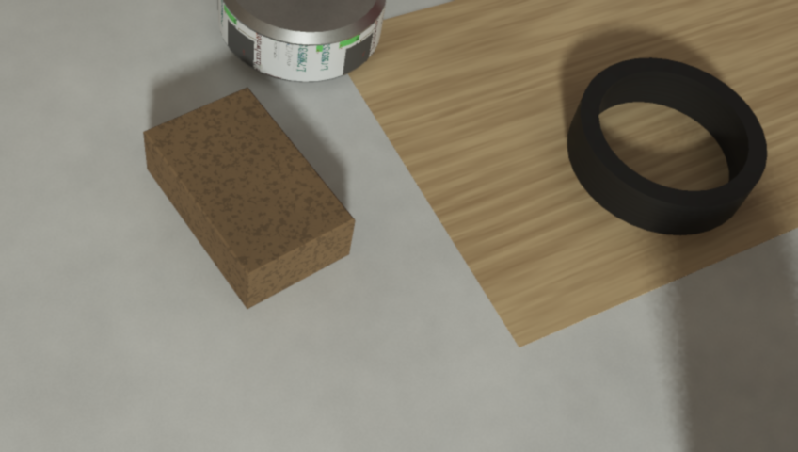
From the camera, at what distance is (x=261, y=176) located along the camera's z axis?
0.435 m

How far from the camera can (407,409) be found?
0.414 metres

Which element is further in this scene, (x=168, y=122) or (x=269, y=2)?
(x=269, y=2)

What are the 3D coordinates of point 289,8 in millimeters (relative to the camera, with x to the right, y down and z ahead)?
(-53, -106, 486)

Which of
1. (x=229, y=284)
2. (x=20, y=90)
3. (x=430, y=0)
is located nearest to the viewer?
(x=229, y=284)

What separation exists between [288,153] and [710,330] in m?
0.208

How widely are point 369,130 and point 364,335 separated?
115mm

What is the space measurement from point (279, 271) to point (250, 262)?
1.6cm

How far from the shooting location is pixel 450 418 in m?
0.414

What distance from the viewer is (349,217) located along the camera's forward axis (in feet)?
1.407

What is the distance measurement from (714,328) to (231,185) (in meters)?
0.228

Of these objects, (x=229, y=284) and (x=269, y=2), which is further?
(x=269, y=2)

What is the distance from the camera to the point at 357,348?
1.399 feet

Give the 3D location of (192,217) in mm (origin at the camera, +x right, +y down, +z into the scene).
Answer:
(-90, -4, 435)

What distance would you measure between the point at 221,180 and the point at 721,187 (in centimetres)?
23.4

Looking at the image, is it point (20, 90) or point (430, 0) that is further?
point (430, 0)

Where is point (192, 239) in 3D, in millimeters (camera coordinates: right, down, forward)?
(-92, 6, 446)

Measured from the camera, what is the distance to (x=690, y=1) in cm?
58.4

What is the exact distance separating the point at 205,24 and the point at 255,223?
150 mm

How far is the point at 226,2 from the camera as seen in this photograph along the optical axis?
19.16 inches

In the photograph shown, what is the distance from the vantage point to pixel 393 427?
1.341 feet

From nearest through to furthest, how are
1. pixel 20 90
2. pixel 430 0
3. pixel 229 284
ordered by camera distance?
pixel 229 284 < pixel 20 90 < pixel 430 0

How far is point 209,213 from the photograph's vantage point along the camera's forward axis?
42.0cm
